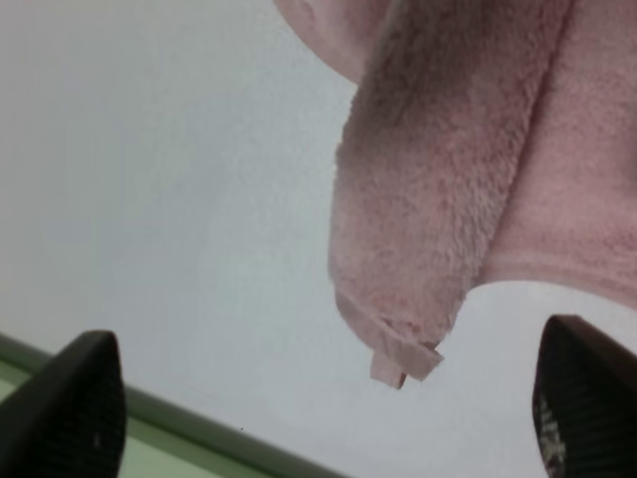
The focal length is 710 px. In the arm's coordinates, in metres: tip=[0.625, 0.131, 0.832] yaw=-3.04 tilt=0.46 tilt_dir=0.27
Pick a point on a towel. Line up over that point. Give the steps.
Towel: pixel (538, 194)
Going straight down, the gripper lands at: (440, 198)
Offset right in the picture ≈ 0.025 m
Offset up in the picture ≈ 0.016 m
Picture right, in the arm's axes = (cos(yaw), sin(yaw)) = (cos(-3.04), sin(-3.04)) = (-0.995, -0.101)
Picture up, in the arm's axes = (-sin(yaw), cos(yaw)) = (0.101, -0.995)
Move = offset right · picture right + offset up · picture up = 0.025 · (-0.995, -0.101) + 0.016 · (0.101, -0.995) = (-0.023, -0.018) m
Target = tip + move = (0.625, 0.131) + (-0.023, -0.018) = (0.602, 0.113) m
Distance to move = √((-0.023)² + (-0.018)²) = 0.029 m
Lined up already (within 0.02 m)? 0.029 ≥ 0.02, so no
